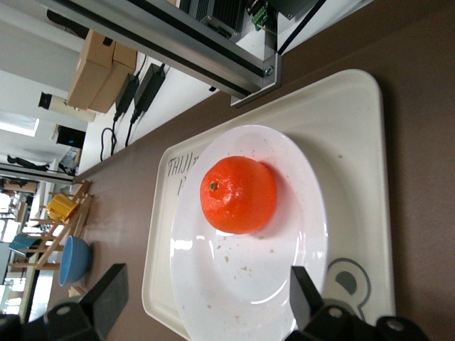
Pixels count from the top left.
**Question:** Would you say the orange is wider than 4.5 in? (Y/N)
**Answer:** N

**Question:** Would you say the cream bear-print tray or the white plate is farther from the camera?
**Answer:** Of the cream bear-print tray and the white plate, the one farther from the camera is the white plate.

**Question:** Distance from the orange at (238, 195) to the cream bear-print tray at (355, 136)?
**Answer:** Going straight from the cream bear-print tray to the orange covers 4.3 in.

